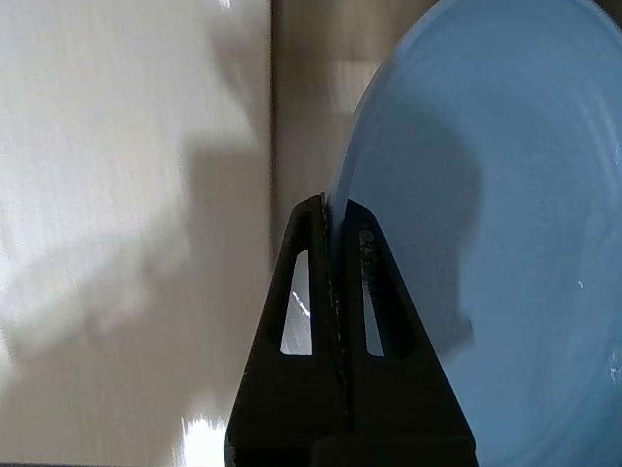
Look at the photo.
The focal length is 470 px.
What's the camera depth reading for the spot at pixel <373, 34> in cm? 32.3
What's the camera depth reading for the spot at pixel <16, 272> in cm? 25.4
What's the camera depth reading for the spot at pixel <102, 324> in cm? 26.3
